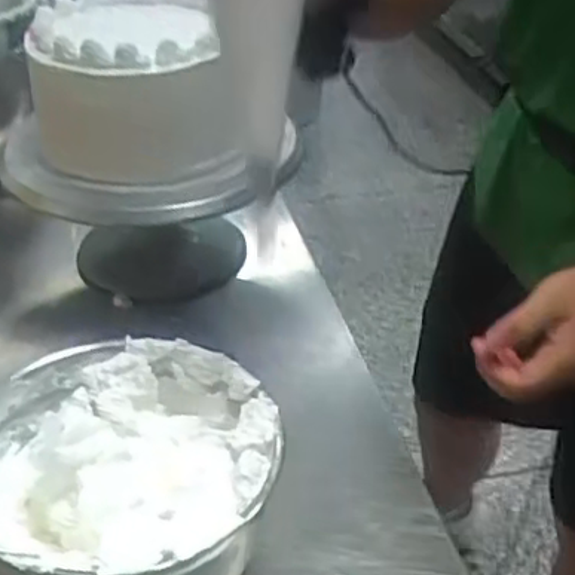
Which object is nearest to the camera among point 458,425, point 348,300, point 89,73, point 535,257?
point 89,73

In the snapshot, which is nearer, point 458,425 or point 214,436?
point 214,436

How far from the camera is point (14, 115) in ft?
3.631

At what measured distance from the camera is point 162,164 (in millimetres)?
822

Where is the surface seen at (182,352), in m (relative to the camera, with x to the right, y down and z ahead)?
(-0.074, 0.046, 0.647)

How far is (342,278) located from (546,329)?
1.405 m

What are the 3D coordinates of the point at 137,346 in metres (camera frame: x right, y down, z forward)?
(-0.106, 0.042, 0.649)

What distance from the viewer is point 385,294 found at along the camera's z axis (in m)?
2.082

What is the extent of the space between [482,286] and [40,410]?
66.3 centimetres

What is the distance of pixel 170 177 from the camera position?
83.8 cm

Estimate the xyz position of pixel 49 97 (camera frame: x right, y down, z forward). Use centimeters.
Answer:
(-20.6, -16.5, 79.4)

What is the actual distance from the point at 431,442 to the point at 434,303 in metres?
0.237

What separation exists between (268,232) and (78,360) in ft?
1.117

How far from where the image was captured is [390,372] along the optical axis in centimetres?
191.3

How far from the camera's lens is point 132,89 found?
29.35 inches

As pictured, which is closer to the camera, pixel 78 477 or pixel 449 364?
pixel 78 477

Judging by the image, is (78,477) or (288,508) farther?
(288,508)

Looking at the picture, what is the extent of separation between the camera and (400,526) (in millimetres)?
675

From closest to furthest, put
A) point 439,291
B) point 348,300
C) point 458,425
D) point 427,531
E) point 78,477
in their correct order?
point 78,477, point 427,531, point 439,291, point 458,425, point 348,300

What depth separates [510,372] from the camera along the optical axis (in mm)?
683

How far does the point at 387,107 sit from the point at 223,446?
178.4 cm

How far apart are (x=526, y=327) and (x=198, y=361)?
239mm

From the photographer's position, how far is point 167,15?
855 millimetres
